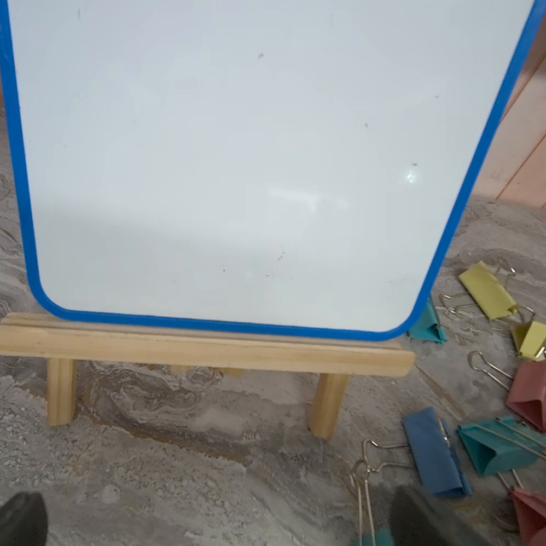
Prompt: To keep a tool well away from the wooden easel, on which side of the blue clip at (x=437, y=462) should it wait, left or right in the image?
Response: Right

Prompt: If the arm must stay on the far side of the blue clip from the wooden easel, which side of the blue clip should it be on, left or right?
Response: Right

